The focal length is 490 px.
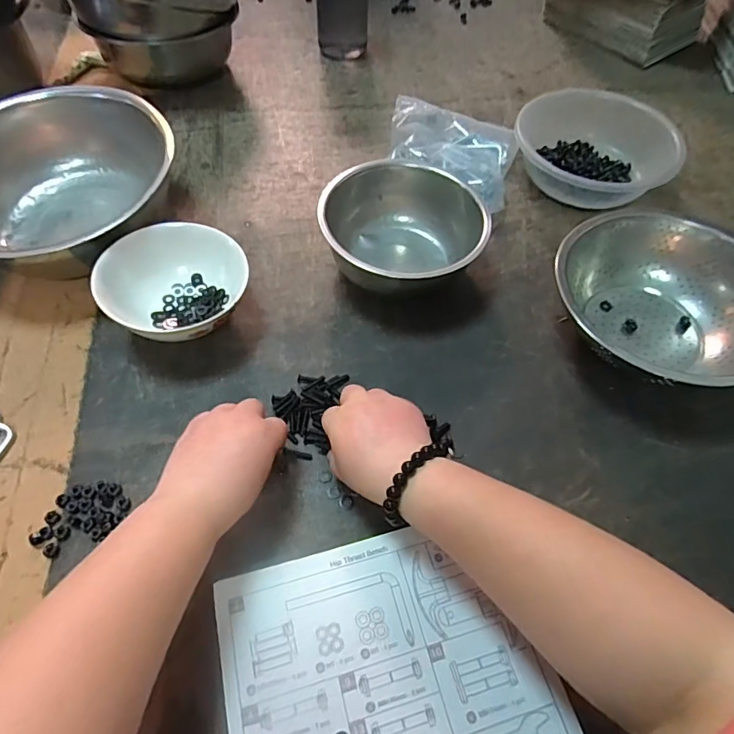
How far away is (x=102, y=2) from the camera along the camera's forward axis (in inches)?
24.78

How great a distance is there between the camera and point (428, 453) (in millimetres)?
328

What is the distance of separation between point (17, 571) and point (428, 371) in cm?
36.8

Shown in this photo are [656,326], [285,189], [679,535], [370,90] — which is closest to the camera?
[679,535]

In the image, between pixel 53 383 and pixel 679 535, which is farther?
pixel 53 383

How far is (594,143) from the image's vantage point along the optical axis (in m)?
0.65

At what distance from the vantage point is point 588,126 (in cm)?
63.9

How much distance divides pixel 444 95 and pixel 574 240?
416 mm

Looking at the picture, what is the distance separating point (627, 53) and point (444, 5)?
0.35m

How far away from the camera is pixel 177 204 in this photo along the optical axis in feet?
1.93

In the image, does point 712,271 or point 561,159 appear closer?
point 712,271

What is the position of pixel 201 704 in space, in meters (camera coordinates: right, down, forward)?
(-0.110, 0.223, 0.323)

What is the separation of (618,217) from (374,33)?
0.61 metres

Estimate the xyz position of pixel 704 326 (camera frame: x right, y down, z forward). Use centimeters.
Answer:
(34.7, -4.1, 50.3)

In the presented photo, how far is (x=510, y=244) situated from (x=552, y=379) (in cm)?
18.7

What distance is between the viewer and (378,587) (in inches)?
13.68

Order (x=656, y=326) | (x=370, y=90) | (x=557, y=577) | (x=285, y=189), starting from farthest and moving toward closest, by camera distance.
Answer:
1. (x=370, y=90)
2. (x=285, y=189)
3. (x=656, y=326)
4. (x=557, y=577)

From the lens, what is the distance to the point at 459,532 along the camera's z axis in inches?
11.52

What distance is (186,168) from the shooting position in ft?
2.06

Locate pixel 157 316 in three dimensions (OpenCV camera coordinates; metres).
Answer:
(-0.204, -0.050, 0.477)

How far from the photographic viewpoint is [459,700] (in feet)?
1.02

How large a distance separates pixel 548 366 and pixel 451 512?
0.24 m
